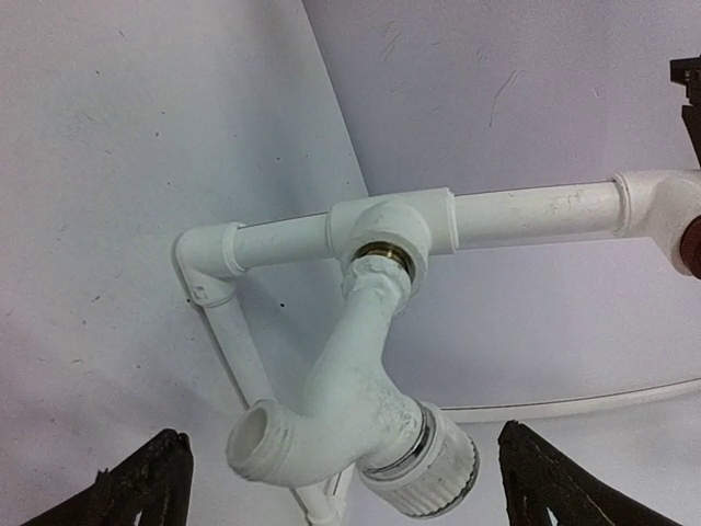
Query: How far is the point at <543, 261> from where the picture was taken?
A. 77 centimetres B. 37 centimetres
Result: A
Query: What's the z-distance of the point at <55, 236> from the camera?
A. 50 centimetres B. 27 centimetres C. 8 centimetres D. 15 centimetres
Result: D
Query: the camera and the point at <324, 357> less than 4 centimetres apart?
A. No B. Yes
Result: A
Query: closest to cam between the point at <87, 341> and the point at <630, 370>?
A. the point at <630, 370> B. the point at <87, 341>
Result: B
Query: From this vantage point, how far off is the point at <315, 23>?
A. 190 centimetres B. 99 centimetres C. 52 centimetres
Result: C
Query: If I drew a straight line from the point at <630, 370> to the point at <231, 346>, how long would it be?
A. 69 centimetres B. 45 centimetres
Result: A
Query: Depth estimate for the point at <231, 346>, please.
A. 57 centimetres B. 12 centimetres C. 125 centimetres D. 26 centimetres
Result: D
